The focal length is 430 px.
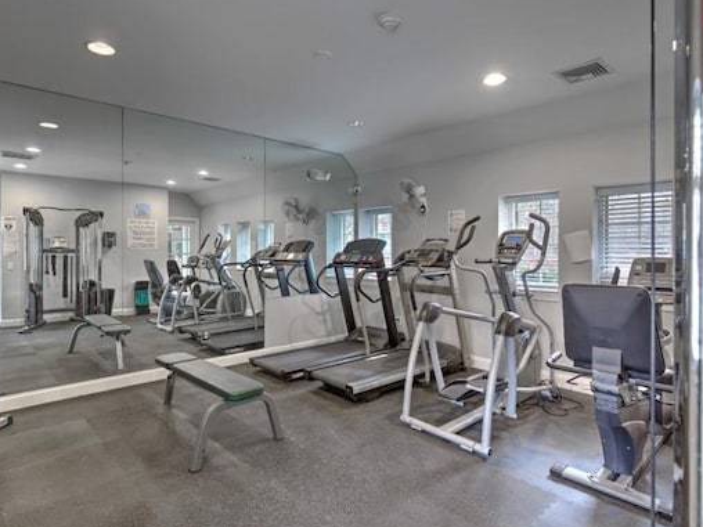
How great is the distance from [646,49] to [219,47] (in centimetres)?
295

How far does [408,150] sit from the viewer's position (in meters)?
5.60

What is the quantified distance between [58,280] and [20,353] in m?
0.95

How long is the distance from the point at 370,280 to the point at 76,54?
14.1ft

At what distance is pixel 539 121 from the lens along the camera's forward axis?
439cm

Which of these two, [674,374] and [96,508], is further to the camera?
[96,508]

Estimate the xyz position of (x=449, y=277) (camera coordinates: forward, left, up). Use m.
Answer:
(4.92, -1.07, -0.16)

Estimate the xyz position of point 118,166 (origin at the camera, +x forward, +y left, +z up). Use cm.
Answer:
(471, 264, 109)

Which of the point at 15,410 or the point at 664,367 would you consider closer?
the point at 664,367

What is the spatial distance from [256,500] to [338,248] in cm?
473

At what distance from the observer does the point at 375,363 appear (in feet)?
15.0

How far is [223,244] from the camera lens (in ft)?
19.2

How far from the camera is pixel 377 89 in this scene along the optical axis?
3823 millimetres

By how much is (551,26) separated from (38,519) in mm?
4040

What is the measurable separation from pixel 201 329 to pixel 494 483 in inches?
166

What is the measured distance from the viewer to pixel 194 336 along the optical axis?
5.61 meters

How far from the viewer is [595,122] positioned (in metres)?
4.16

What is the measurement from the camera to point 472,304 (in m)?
5.22

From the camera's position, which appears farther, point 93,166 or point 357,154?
point 357,154

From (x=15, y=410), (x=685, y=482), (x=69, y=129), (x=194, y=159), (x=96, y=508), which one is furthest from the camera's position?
(x=194, y=159)

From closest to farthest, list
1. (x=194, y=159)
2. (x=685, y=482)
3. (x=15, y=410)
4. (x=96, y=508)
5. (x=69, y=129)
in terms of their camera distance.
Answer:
(x=685, y=482)
(x=96, y=508)
(x=15, y=410)
(x=69, y=129)
(x=194, y=159)

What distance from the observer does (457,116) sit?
460cm

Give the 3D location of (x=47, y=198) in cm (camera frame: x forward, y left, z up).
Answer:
(482, 356, 76)
